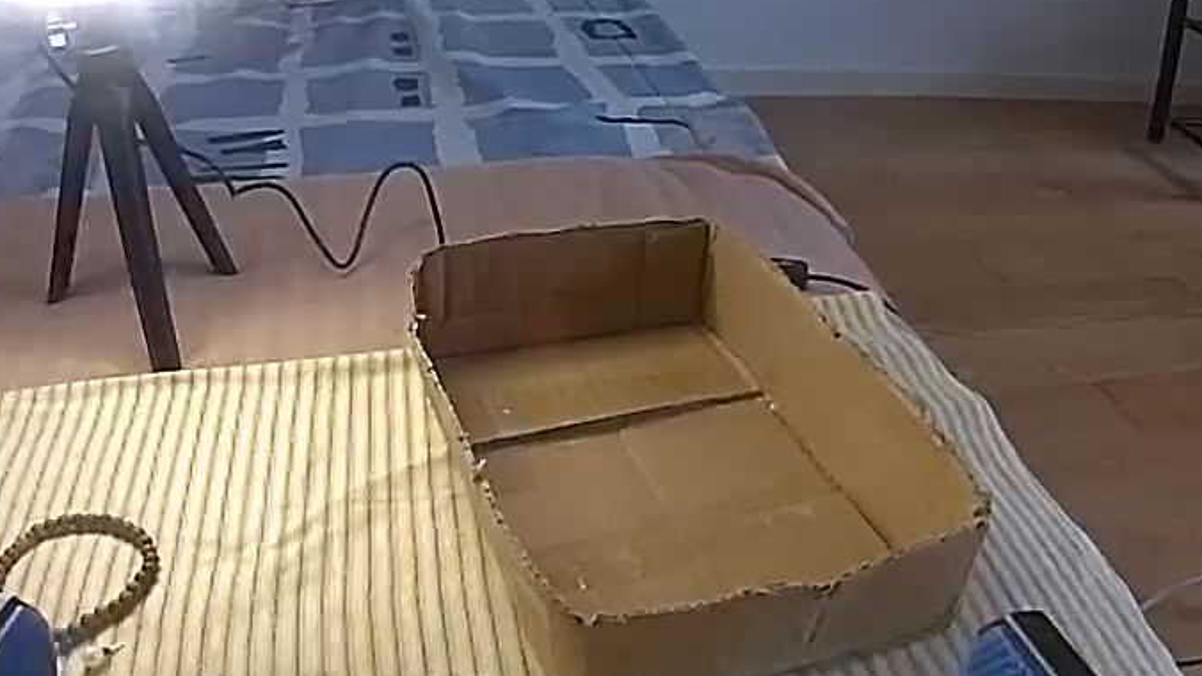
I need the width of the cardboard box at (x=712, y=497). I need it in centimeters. 18.1
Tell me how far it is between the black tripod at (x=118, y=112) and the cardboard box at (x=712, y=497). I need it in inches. 14.2
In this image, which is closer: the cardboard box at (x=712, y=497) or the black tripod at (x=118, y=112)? cardboard box
